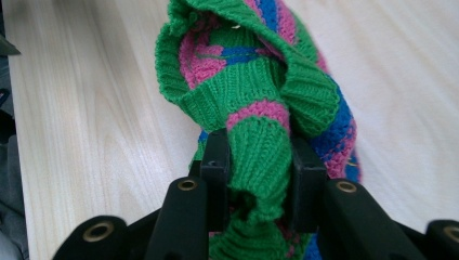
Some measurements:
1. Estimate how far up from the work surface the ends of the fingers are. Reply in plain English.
To bring its tips level with the work surface, the hand must descend 41 mm.
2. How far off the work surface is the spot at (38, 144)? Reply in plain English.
Relative to the work surface, the height of the spot at (38, 144) is 0 mm.
